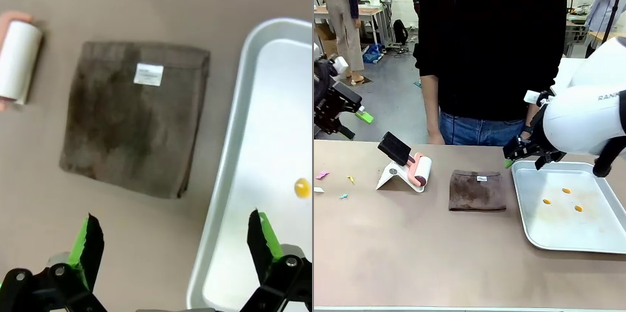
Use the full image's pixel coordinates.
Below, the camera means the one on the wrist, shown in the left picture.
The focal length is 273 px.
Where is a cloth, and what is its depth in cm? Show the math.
Location: (134, 126)
Edges: (119, 186), (148, 42)
Span in pixels = sqrt((148 - 119)^2 + (186 - 42)^2) = 147 px
Actual span: about 17.2 cm
Depth = focal length * actual span / span in pixels = 273 * 17.2 / 147 = 31.9 cm
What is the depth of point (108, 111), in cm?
31.5
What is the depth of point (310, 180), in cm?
26.2
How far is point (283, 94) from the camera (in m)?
0.270
